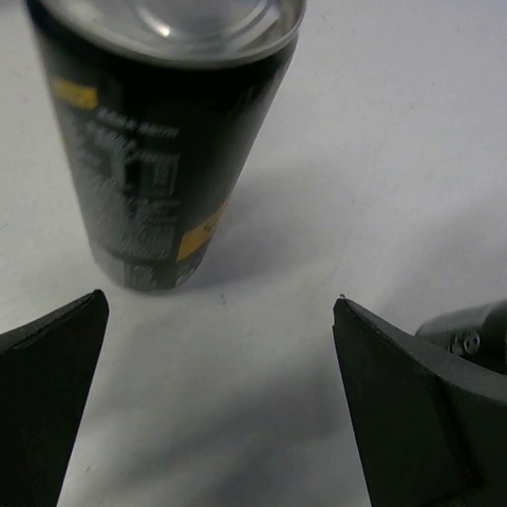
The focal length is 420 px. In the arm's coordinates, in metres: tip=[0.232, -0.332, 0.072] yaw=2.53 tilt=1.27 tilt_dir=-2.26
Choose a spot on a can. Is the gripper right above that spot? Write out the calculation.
Can: at (163, 85)
Going straight down, the gripper lands at: (194, 335)
Error right in the image ≈ -0.028 m
Error up in the image ≈ 0.019 m
Image right, in the arm's axes = (cos(yaw), sin(yaw)) = (cos(2.53), sin(2.53)) = (-0.819, 0.574)
Image up, in the arm's axes = (-sin(yaw), cos(yaw)) = (-0.574, -0.819)
Move = error right × image right + error up × image up = -0.028 × (-0.819, 0.574) + 0.019 × (-0.574, -0.819) = (0.012, -0.032) m
New position = tip + move = (0.232, -0.332) + (0.012, -0.032) = (0.244, -0.364) m
Length of the move = √(0.012² + (-0.032)²) = 0.034 m
Lined up (within 0.02 m)? 0.034 ≥ 0.02, so no
